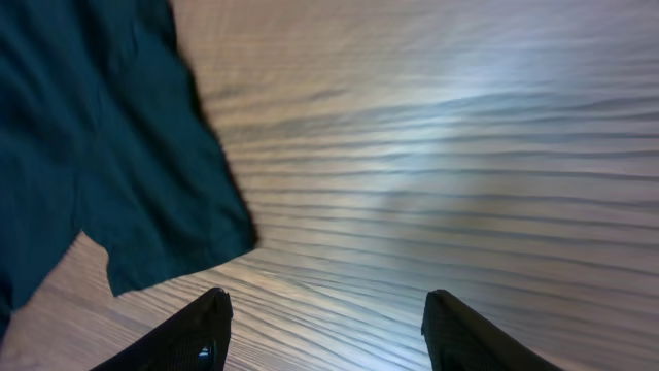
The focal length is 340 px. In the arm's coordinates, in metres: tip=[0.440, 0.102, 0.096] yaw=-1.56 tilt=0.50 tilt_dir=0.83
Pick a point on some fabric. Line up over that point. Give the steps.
Fabric: at (115, 171)
Going straight down, the gripper lands at: (392, 231)
Offset right in the picture ≈ -0.217 m
Offset up in the picture ≈ 0.027 m
Picture right, in the arm's axes = (cos(yaw), sin(yaw)) = (cos(-1.56), sin(-1.56)) = (0.011, -1.000)
Picture up, in the arm's axes = (-sin(yaw), cos(yaw)) = (1.000, 0.011)
Move = offset right × picture right + offset up × picture up = -0.217 × (0.011, -1.000) + 0.027 × (1.000, 0.011) = (0.025, 0.217) m
Target = tip + move = (0.440, 0.102) + (0.025, 0.217) = (0.465, 0.319) m
Distance to move = √(0.025² + 0.217²) = 0.218 m
Lined up before the move (within 0.02 m)? 0.218 ≥ 0.02, so no
